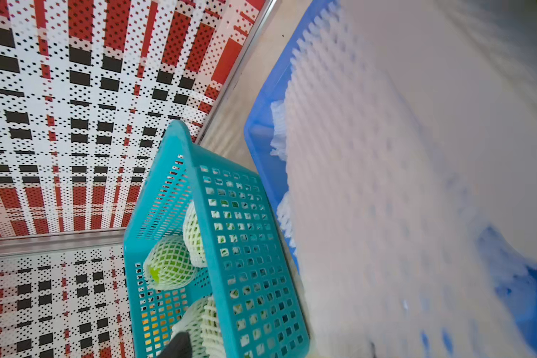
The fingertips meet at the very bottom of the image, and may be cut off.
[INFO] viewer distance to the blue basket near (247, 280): 201 mm.
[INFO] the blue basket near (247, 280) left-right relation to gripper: Left.
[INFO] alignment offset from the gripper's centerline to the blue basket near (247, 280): Left by 14 mm; down by 50 mm.
